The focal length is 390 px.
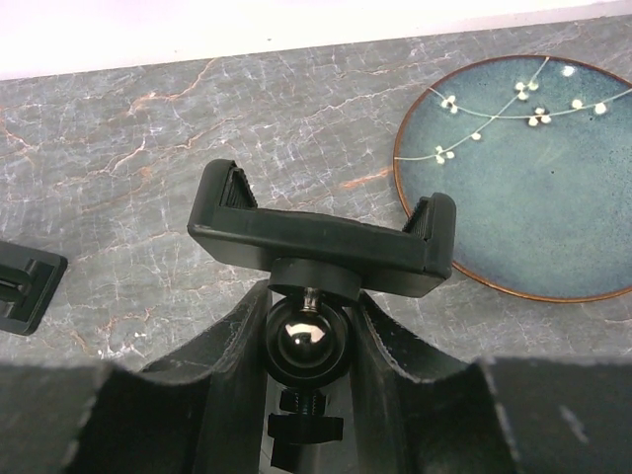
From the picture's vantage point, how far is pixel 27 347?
309 mm

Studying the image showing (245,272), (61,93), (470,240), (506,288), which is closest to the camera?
(506,288)

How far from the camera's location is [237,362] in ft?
0.253

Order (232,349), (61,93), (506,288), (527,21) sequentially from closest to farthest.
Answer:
(232,349)
(506,288)
(527,21)
(61,93)

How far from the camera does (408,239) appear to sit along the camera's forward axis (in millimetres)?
116

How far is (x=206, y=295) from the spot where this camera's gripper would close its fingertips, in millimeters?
181

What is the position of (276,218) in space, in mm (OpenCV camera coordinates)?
(-11, -6, 117)

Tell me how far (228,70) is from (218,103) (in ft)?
0.140

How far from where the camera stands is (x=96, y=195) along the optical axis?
0.357 m

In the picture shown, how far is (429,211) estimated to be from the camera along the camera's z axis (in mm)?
123

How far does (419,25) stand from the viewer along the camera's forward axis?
0.399 meters

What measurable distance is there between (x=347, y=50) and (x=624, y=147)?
0.843 feet

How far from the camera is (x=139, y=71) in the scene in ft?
1.352

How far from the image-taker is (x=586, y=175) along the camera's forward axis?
11.77 inches

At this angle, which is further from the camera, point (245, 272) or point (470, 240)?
point (245, 272)

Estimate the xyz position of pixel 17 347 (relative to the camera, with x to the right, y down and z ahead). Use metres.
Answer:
(-0.241, 0.088, 0.310)

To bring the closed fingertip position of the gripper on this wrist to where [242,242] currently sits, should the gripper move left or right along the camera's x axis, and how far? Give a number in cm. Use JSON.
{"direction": "left", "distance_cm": 2.0}

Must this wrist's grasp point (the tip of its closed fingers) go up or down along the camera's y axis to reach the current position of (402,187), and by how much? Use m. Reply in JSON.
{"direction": "up", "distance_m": 0.061}

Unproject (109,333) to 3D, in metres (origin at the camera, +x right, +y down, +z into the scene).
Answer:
(-0.163, 0.076, 0.305)

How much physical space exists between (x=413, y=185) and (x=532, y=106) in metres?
0.130

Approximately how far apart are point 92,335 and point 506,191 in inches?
13.71

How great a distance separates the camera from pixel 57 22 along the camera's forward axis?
0.404 meters

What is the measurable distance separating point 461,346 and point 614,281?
0.111 m

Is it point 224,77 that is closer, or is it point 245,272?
point 245,272

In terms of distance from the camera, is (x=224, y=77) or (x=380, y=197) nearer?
(x=380, y=197)

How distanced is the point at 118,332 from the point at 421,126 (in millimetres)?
297

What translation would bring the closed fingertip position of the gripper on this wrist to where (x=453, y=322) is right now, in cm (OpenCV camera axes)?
(10.2, 4.0, 12.8)
